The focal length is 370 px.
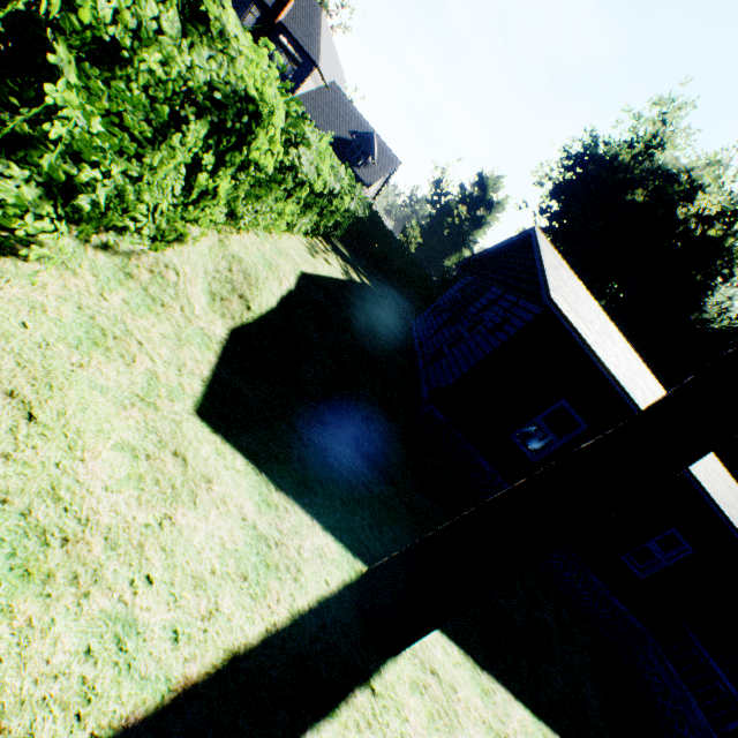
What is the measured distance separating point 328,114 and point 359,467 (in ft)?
131

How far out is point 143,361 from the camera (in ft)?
14.1

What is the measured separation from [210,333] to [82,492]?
3.27 meters

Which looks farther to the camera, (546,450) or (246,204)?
(546,450)

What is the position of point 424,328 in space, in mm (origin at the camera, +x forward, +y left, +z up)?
(15789, -2393, 1752)

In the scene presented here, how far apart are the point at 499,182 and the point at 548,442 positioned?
2431 inches

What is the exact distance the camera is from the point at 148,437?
12.0 ft

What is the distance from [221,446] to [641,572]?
40.4 ft

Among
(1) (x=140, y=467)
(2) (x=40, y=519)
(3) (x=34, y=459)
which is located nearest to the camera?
(2) (x=40, y=519)

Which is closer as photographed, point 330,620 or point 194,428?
point 330,620

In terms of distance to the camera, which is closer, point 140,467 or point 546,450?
point 140,467

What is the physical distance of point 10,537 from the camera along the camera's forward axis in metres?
2.38

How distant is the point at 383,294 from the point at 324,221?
5.57 meters

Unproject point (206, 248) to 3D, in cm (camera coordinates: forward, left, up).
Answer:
(639, 280, 209)

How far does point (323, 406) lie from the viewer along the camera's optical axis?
6895 millimetres

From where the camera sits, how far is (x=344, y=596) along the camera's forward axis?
4.23 metres

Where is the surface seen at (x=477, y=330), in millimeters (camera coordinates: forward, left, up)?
(10555, -3117, 1105)

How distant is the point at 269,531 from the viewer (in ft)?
13.2

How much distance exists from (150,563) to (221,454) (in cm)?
145

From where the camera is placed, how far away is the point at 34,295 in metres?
3.74

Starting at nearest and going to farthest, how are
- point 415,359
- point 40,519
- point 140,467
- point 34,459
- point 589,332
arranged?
point 40,519
point 34,459
point 140,467
point 589,332
point 415,359

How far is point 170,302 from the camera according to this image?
536 centimetres

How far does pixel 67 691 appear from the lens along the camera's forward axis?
212 cm
